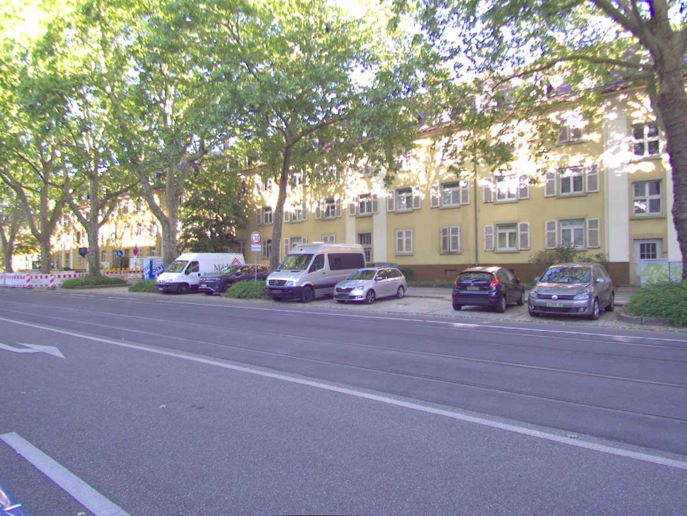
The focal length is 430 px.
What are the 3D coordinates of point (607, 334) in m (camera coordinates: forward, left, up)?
(9.05, -5.35, -1.51)

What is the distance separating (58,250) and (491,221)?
65002mm

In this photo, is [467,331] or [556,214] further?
[556,214]

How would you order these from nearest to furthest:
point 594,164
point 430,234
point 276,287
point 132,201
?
point 276,287 → point 594,164 → point 430,234 → point 132,201

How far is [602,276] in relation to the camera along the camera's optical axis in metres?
13.8

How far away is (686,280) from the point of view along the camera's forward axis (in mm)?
12440

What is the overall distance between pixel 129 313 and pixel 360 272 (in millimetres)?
9730

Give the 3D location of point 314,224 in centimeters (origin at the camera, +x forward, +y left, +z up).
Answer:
(3524, 239, 268)

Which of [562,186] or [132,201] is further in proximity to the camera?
[132,201]

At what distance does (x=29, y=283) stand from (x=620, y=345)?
38.6m

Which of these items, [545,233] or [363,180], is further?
[363,180]

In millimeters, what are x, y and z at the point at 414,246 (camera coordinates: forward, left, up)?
(30037, -4887, 796)

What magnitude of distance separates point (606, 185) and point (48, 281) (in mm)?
40017

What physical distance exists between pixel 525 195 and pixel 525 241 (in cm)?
266

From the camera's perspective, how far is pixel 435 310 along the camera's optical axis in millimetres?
15688

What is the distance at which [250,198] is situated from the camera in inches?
1566

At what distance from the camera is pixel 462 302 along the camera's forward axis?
14.7 meters

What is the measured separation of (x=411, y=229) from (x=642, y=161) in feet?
43.1

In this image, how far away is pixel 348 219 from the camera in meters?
33.1

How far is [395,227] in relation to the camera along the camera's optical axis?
102ft

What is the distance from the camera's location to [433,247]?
29.2m

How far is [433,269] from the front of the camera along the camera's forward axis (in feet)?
95.7

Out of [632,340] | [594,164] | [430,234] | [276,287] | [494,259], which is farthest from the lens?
[430,234]
